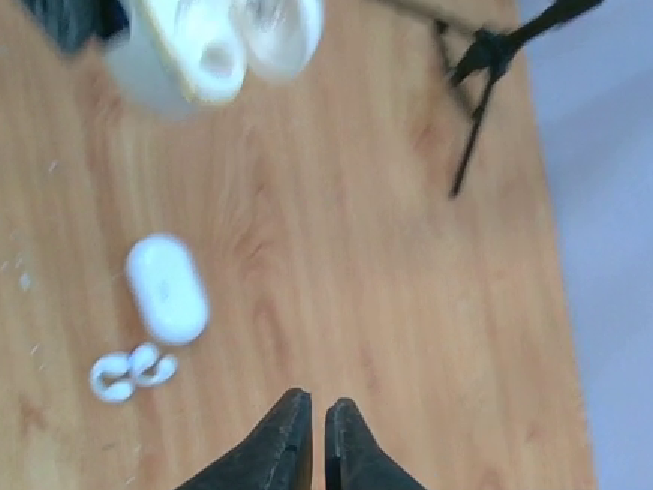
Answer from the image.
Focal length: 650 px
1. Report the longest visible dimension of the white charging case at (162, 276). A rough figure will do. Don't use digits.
seven centimetres
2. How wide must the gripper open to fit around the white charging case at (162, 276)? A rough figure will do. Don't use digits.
four centimetres
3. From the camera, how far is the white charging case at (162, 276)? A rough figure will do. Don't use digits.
thirty-eight centimetres
